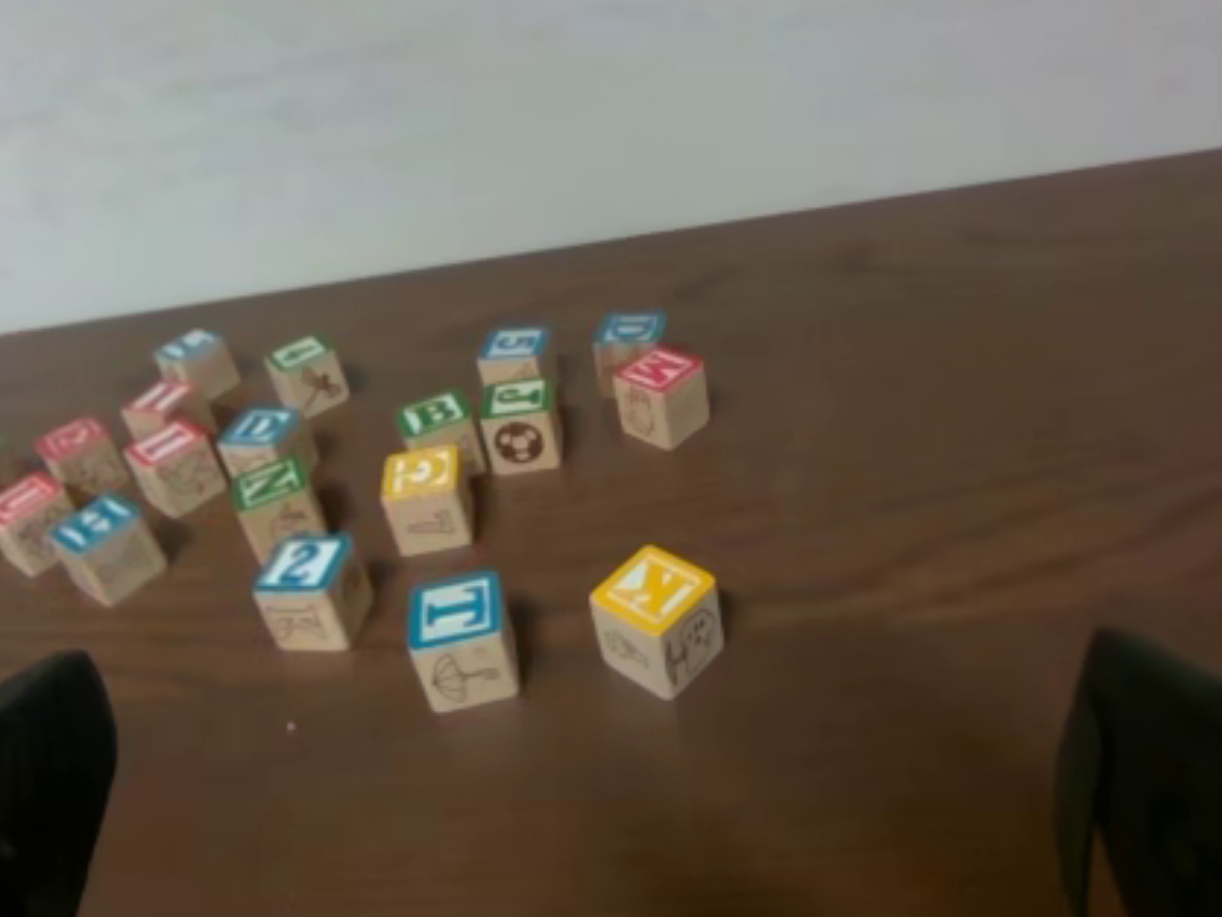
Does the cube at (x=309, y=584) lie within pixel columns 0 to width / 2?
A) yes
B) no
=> A
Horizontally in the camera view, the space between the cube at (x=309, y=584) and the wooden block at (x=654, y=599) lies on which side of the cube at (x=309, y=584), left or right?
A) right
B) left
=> A
